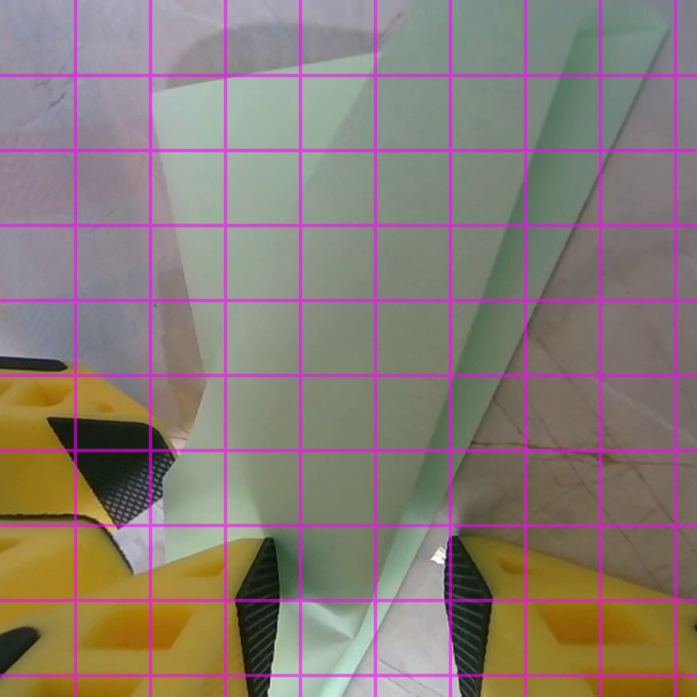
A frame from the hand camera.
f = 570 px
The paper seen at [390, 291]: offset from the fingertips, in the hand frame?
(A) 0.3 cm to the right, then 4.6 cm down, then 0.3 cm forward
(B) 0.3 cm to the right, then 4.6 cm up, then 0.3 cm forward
(B) 0.3 cm to the right, then 4.6 cm up, then 0.3 cm forward
